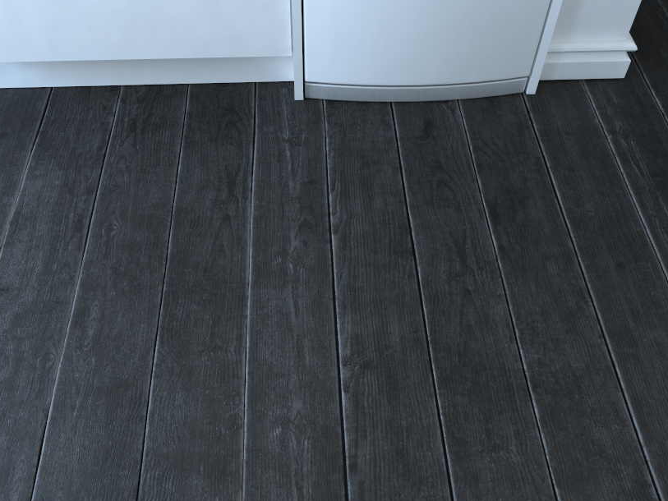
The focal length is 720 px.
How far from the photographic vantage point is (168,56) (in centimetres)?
168

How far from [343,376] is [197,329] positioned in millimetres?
296

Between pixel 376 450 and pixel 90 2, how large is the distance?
1.10 metres

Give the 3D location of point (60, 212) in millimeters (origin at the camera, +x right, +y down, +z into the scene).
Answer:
(-598, -85, 1599)

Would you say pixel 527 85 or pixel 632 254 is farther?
pixel 527 85

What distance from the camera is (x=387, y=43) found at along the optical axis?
1650 millimetres

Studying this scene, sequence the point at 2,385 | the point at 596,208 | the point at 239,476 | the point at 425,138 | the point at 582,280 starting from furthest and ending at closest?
the point at 425,138
the point at 596,208
the point at 582,280
the point at 2,385
the point at 239,476

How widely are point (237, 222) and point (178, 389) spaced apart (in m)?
0.39

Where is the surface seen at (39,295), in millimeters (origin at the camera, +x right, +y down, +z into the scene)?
(-586, 86, 1482)

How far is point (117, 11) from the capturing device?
1.57 meters

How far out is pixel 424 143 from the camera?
1.73 m

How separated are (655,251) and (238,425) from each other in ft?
3.08

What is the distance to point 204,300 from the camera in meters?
1.48

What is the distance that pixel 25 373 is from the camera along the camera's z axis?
139 centimetres

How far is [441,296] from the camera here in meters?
1.49

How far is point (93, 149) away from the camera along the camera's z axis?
1705 millimetres

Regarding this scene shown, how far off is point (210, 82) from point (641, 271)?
1.12 meters

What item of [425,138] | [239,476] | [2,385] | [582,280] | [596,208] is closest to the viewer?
[239,476]

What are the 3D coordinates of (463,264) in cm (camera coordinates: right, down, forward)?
(27, 3, 154)

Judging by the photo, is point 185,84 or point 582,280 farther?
point 185,84

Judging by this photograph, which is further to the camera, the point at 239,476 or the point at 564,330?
the point at 564,330

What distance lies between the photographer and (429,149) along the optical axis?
172 cm

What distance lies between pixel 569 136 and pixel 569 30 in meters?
0.27
